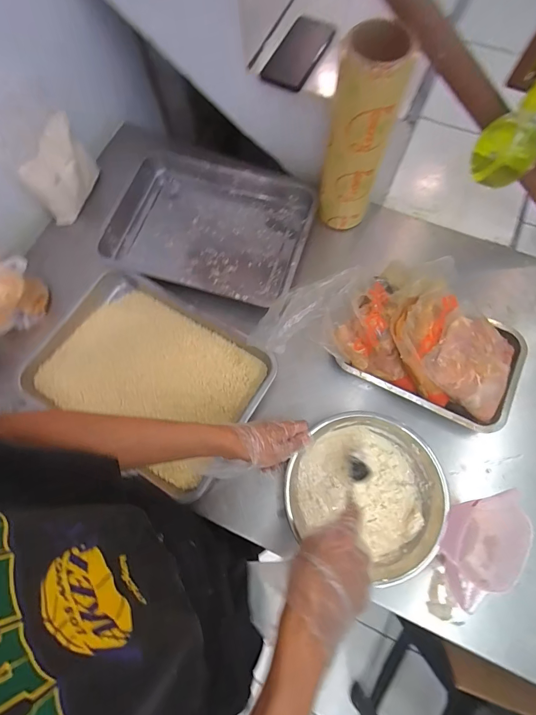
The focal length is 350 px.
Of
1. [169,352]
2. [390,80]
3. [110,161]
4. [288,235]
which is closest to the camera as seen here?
[390,80]

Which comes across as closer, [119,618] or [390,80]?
[119,618]

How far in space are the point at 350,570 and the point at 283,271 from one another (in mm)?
510

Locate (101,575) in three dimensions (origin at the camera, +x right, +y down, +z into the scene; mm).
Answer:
(-135, 176, 285)

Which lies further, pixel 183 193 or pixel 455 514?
pixel 183 193

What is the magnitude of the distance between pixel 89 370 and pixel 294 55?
0.684 meters

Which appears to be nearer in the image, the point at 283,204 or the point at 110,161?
the point at 283,204

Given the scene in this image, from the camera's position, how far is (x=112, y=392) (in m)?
0.596

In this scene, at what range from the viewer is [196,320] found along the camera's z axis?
25.79 inches

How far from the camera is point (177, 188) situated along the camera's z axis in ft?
2.539

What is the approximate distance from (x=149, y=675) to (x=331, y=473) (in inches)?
14.00

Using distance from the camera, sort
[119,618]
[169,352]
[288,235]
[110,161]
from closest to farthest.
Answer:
[119,618] → [169,352] → [288,235] → [110,161]

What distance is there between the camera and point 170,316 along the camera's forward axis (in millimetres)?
660

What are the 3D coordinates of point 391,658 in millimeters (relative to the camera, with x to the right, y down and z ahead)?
(370, 904, 1054)

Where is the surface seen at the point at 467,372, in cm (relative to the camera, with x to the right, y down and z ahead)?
(31.3, 2.3, 55.1)

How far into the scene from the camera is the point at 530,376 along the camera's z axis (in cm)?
64.1

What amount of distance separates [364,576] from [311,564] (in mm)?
59

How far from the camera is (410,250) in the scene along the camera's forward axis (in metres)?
0.742

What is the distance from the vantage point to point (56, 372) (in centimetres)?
63.5

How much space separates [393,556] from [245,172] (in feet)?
2.472

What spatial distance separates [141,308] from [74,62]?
0.628 meters

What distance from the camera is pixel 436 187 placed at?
769 mm

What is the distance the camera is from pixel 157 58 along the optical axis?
0.789 m
